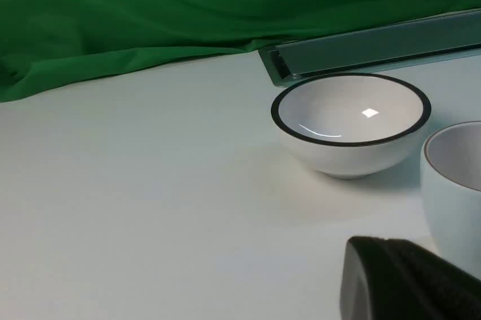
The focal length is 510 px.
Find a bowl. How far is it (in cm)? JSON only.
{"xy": [349, 116], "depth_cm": 42.5}
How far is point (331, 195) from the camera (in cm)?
38.5
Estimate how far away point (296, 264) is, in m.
0.332
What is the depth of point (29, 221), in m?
0.417
